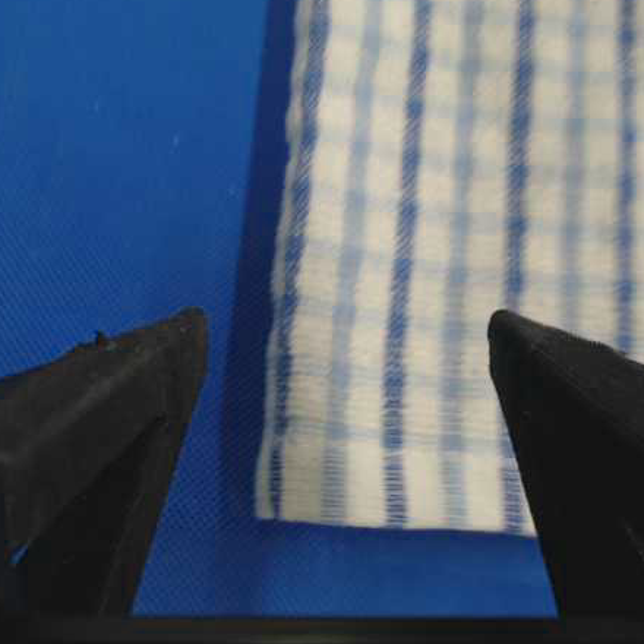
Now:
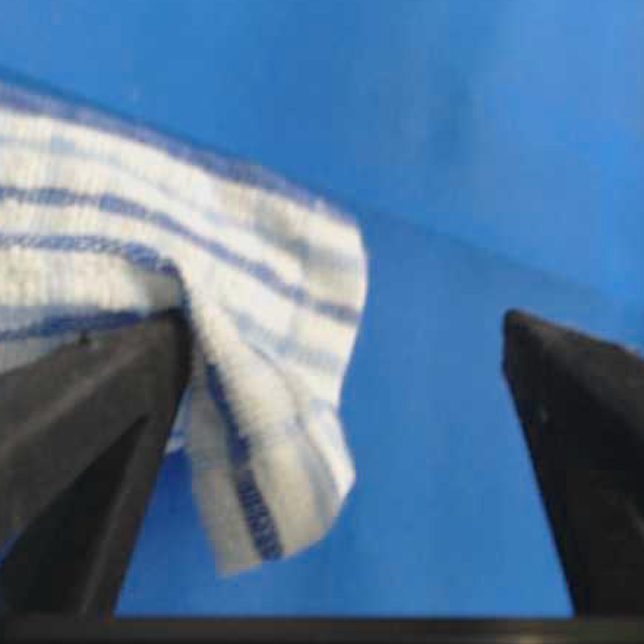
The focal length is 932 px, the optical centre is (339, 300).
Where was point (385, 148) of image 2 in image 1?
out of view
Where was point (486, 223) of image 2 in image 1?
out of view
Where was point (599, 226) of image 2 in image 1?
out of view
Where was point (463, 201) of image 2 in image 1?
out of view
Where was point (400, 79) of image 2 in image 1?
out of view
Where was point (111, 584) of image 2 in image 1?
on the gripper
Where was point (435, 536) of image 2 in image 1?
out of view
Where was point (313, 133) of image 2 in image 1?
out of view
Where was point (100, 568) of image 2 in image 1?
on the gripper
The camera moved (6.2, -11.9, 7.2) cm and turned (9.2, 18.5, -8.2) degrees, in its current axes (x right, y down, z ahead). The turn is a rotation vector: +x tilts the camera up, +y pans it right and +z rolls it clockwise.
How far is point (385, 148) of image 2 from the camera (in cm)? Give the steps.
Same point in image 1: out of view, so can't triangulate
Depth by eye: about 27.4 cm
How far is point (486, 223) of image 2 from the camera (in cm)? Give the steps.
Same point in image 1: out of view, so can't triangulate
Depth by eye: about 28.3 cm
